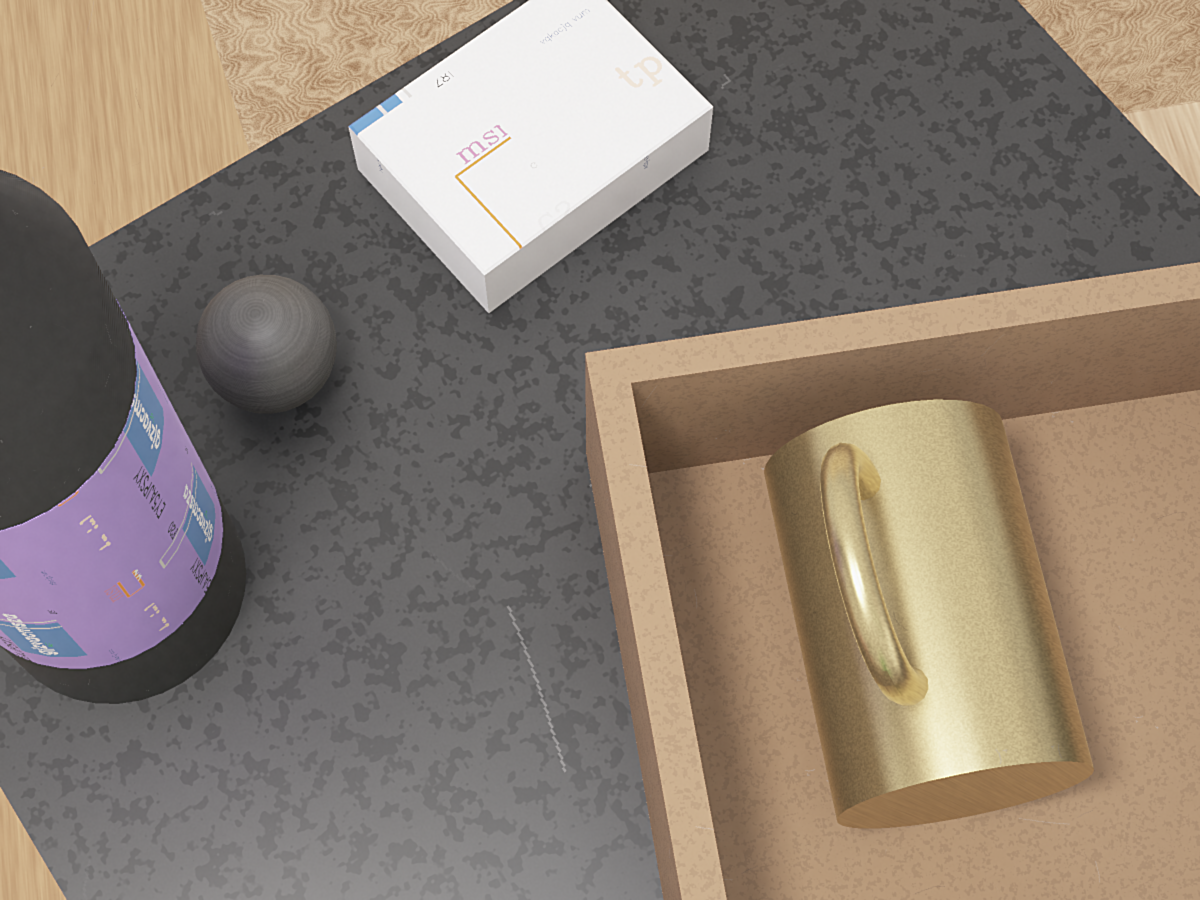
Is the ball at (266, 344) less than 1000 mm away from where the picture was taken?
Yes.

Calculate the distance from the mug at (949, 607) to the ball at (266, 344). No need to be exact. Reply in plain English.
Somewhere around 214 mm.

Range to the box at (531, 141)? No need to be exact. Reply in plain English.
Depth: 605 mm.

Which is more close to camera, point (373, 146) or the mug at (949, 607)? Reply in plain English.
That would be the mug at (949, 607).

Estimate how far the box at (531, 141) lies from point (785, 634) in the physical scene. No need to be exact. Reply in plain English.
Close to 175 mm.

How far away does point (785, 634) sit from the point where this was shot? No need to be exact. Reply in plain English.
Estimated at 571 mm.

